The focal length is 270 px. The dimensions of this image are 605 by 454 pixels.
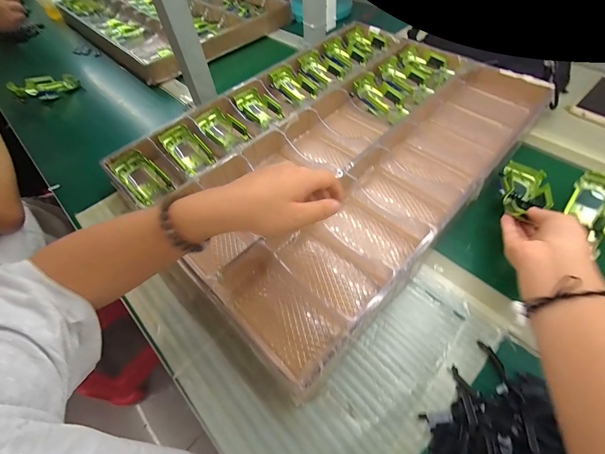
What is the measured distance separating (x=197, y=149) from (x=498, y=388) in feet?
1.787

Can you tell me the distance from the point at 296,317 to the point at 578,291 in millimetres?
263

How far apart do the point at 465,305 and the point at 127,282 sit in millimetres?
381

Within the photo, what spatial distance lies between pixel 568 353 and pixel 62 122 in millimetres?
957

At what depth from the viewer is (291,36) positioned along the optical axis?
0.790m

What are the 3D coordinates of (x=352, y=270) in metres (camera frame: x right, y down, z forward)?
(0.065, 0.057, 0.354)

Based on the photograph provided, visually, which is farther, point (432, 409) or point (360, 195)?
point (360, 195)

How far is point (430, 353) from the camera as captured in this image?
1.005 feet

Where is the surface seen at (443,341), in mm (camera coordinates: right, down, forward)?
(162, 132, 313)

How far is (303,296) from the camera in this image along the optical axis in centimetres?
34.6

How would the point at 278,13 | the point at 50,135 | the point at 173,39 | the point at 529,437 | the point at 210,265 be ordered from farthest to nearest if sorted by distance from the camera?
the point at 278,13 > the point at 50,135 > the point at 173,39 > the point at 210,265 > the point at 529,437

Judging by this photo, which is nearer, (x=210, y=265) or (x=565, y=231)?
(x=565, y=231)

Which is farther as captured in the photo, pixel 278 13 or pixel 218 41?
pixel 278 13

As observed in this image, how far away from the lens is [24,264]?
0.236 meters

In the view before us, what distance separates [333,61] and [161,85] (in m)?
0.408

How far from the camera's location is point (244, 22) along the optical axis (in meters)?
0.704

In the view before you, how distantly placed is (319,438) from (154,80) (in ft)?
2.459

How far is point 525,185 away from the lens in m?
0.411

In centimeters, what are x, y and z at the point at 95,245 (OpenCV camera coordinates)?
(-19.0, 1.7, 24.9)

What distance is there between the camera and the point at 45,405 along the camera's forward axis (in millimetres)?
203

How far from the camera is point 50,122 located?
2.118 ft

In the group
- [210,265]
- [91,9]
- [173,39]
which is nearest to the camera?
[210,265]

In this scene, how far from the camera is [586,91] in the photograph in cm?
53.3
